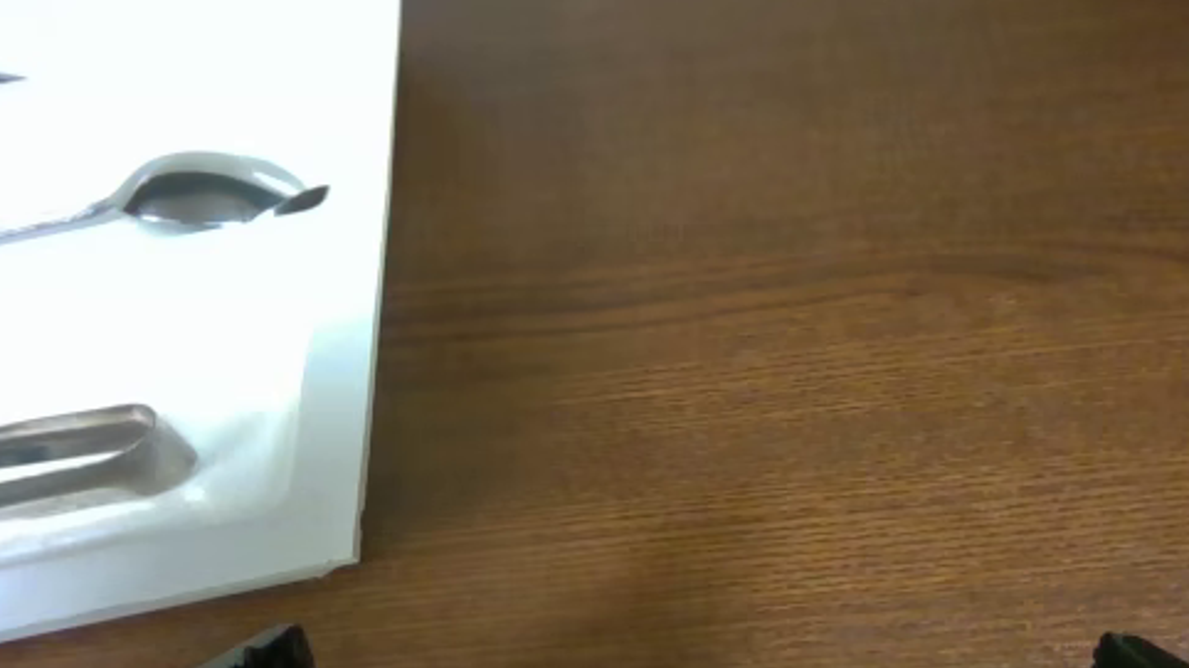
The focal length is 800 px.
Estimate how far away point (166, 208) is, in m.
0.289
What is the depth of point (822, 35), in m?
0.347
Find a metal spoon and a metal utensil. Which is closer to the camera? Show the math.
Metal spoon: pixel (196, 193), depth ~ 29.4 cm
Metal utensil: pixel (112, 444), depth ~ 22.5 cm
Compare the depths: 22.5 < 29.4
Closer to the camera: metal utensil
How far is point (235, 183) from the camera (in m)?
0.299
